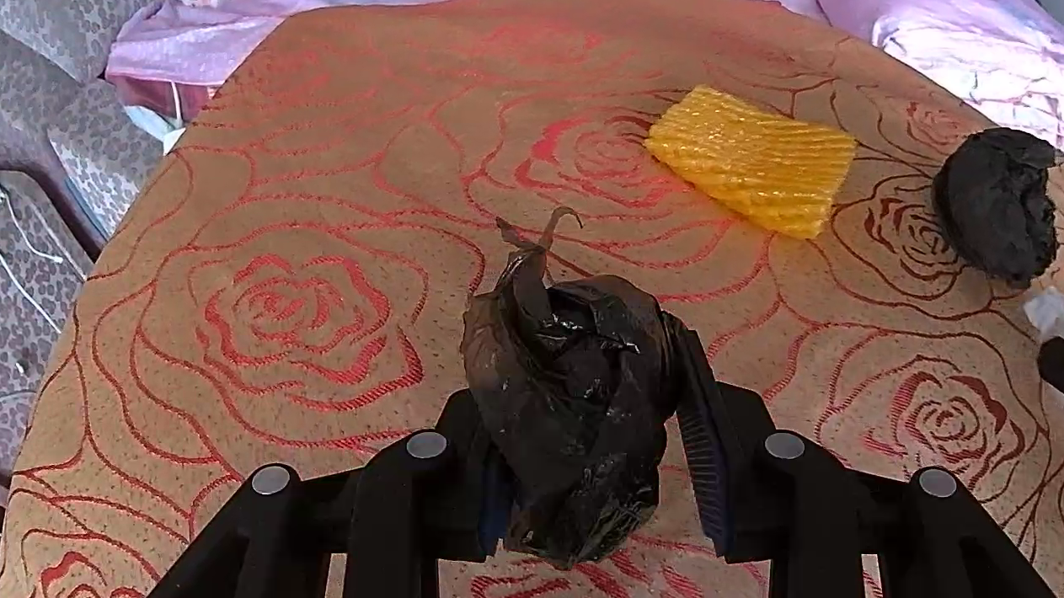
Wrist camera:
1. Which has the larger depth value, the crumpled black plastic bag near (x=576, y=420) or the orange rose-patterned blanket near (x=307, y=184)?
the orange rose-patterned blanket
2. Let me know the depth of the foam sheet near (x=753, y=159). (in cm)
19.9 cm
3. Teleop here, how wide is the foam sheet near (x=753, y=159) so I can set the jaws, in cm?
7.6 cm
